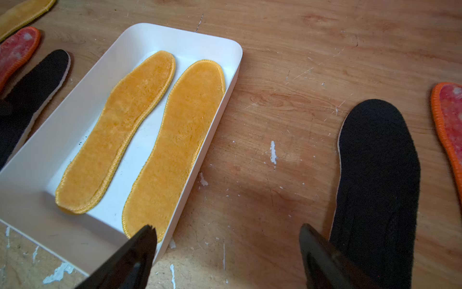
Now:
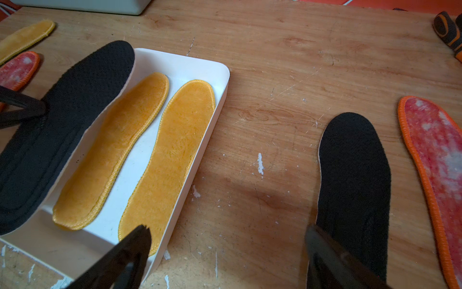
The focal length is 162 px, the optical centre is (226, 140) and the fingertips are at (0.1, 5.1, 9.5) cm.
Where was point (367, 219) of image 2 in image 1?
[391, 217]
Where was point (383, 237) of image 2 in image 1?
[409, 237]
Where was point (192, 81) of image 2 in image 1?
[200, 61]
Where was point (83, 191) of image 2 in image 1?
[85, 174]
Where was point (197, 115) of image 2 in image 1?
[205, 98]
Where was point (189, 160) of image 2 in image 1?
[197, 146]
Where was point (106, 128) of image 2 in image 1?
[108, 109]
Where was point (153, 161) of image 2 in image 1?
[158, 146]
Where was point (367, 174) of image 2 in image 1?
[392, 167]
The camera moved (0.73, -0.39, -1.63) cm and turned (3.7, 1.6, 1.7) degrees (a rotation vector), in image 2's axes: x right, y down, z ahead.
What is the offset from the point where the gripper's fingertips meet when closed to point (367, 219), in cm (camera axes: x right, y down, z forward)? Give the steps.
In image 1: (391, 217)
Lens distortion: small
Without the rotation = (391, 217) rotated by (-3.7, -1.6, -1.7) degrees = (389, 223)
Parallax in x = 389 - 367 = 22 px
Pixels from centre = 389 - 226 = 163 px
Depth = (focal length × move right - pixels from centre × move ahead) / parallax = (162 × 0.73 - 163 × (-1.63)) / 22 = (118.26 - (-265.69)) / 22 = 383.95 / 22 = 17.5 cm
Right of the camera ≈ 15.3 cm
Down from the camera ≈ 8.0 cm
From the fingertips = (right, down, depth) - fingertips = (15.3, 8.0, 17.5) - (0.1, 5.1, 9.5) = (15.2, 2.9, 8.0) cm
Would closing now pinch that exact spot? no
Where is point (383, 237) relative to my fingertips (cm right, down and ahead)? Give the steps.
In image 1: (409, 237)
Lens distortion: small
Without the rotation = (409, 237) rotated by (-3.7, -1.6, -1.7) degrees = (409, 243)
Parallax in x = 409 - 383 = 26 px
Pixels from centre = 409 - 226 = 183 px
Depth = (focal length × move right - pixels from centre × move ahead) / parallax = (162 × 0.73 - 183 × (-1.63)) / 26 = (118.26 - (-298.29)) / 26 = 416.55 / 26 = 16.0 cm
Right of the camera ≈ 15.6 cm
Down from the camera ≈ 8.9 cm
From the fingertips = (right, down, depth) - fingertips = (15.6, 8.9, 16.0) - (0.1, 5.1, 9.5) = (15.5, 3.8, 6.5) cm
Would closing now pinch that exact spot? no
